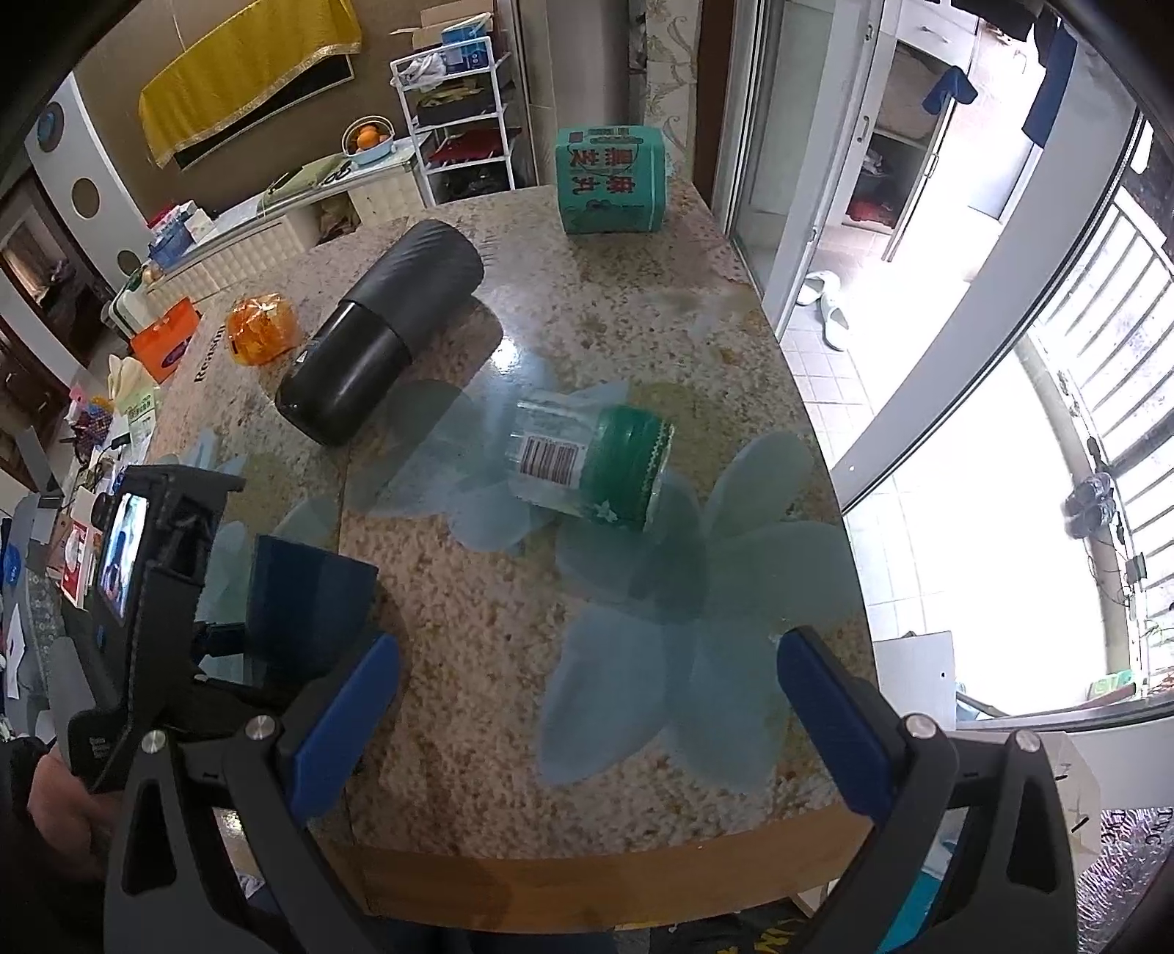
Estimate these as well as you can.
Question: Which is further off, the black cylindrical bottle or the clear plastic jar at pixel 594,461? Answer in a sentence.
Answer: The black cylindrical bottle sits farther back.

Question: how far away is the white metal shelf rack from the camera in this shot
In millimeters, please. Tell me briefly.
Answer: About 1172 millimetres from the camera.

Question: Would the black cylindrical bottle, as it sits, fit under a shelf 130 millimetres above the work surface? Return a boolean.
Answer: True

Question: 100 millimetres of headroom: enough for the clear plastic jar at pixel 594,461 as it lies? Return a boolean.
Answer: True

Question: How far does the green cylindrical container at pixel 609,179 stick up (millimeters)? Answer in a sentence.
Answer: Its top is 99 millimetres up.

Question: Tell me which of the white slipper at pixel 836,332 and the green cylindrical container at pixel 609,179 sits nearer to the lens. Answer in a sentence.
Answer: Pretty sure it's the green cylindrical container.

